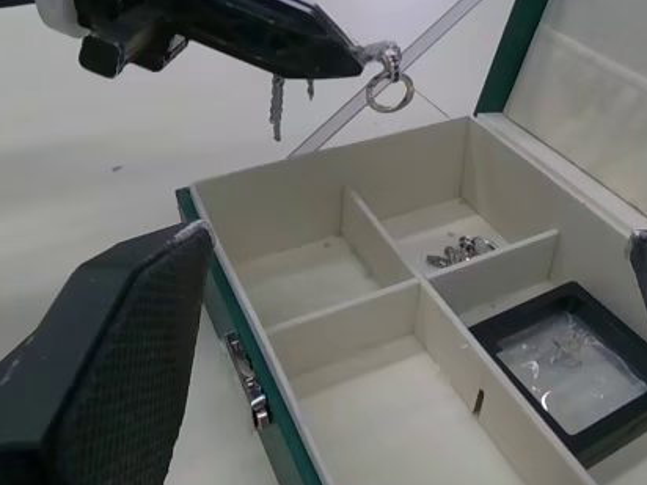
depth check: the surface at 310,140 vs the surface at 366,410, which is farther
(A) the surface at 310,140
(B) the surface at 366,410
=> A
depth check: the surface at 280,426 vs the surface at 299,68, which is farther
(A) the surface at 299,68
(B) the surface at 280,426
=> A
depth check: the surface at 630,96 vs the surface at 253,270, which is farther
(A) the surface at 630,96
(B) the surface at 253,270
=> B
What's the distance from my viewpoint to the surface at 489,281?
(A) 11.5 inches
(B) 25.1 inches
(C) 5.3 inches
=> A
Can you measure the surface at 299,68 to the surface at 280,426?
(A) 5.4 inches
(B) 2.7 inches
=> A
